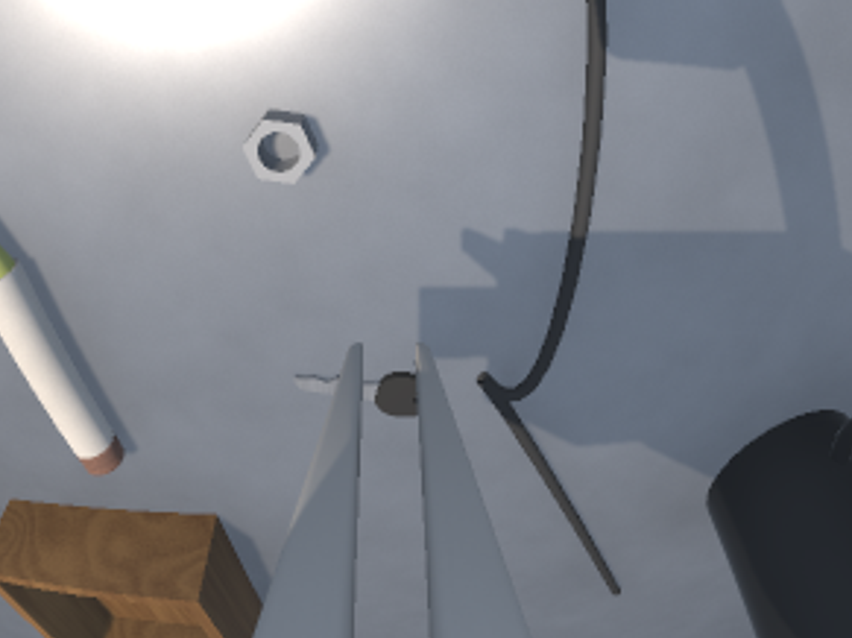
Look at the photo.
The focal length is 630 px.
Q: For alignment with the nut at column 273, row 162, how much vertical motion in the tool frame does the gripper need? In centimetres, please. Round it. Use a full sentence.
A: The up/down move of the end effector in its own frame that lines it up with the nut at column 273, row 162 is 1 centimeter up.
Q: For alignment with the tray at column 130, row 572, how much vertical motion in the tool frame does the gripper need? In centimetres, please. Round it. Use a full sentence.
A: The up/down move of the end effector in its own frame that lines it up with the tray at column 130, row 572 is 15 centimeters down.
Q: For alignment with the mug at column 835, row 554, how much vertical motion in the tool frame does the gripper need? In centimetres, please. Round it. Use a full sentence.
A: The up/down move of the end effector in its own frame that lines it up with the mug at column 835, row 554 is 11 centimeters down.
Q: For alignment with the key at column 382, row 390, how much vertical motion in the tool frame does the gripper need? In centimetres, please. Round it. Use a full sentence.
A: The up/down move of the end effector in its own frame that lines it up with the key at column 382, row 390 is 7 centimeters down.
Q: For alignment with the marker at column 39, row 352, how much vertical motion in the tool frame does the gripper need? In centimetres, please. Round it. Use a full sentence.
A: The up/down move of the end effector in its own frame that lines it up with the marker at column 39, row 352 is 5 centimeters down.
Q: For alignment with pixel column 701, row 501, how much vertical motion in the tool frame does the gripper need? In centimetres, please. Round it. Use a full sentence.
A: The up/down move of the end effector in its own frame that lines it up with pixel column 701, row 501 is 15 centimeters down.
